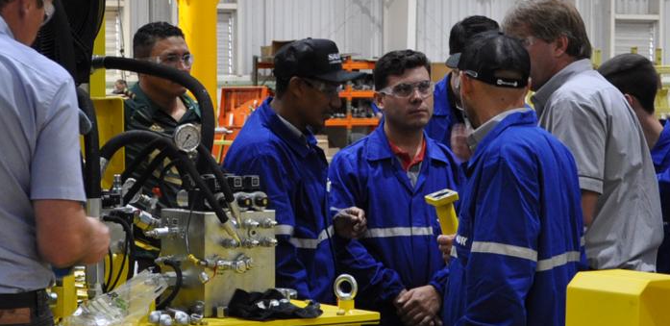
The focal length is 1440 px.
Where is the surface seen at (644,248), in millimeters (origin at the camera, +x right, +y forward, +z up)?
(800, 3750, -222)

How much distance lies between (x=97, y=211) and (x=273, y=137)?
1.17 metres

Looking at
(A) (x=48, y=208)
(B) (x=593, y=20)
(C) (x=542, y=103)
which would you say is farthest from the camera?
(B) (x=593, y=20)

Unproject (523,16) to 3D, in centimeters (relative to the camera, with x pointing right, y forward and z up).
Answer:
(51, 392, 39)

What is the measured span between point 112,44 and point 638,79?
11.1 metres

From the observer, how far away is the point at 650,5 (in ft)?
60.9

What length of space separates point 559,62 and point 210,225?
1084 millimetres

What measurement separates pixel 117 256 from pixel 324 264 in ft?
2.26

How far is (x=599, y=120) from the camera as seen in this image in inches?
146

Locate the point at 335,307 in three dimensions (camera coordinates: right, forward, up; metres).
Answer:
(0.00, 3.96, -0.40)

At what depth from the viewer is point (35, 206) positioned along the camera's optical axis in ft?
8.36

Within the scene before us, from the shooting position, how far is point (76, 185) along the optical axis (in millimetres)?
2564

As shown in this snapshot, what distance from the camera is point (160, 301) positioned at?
3.60m

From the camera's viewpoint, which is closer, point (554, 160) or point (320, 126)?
point (554, 160)

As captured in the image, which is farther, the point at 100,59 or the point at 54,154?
the point at 100,59

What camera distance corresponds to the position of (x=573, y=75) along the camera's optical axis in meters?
3.85

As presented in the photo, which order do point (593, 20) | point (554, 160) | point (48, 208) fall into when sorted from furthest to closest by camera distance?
point (593, 20) → point (554, 160) → point (48, 208)

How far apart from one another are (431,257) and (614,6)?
46.9 feet

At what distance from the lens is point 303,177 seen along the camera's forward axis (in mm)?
4191

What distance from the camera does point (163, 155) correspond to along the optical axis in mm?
3640

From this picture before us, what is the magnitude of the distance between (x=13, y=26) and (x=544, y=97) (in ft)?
5.58

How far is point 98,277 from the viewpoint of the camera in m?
3.68

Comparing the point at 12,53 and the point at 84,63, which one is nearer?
the point at 12,53
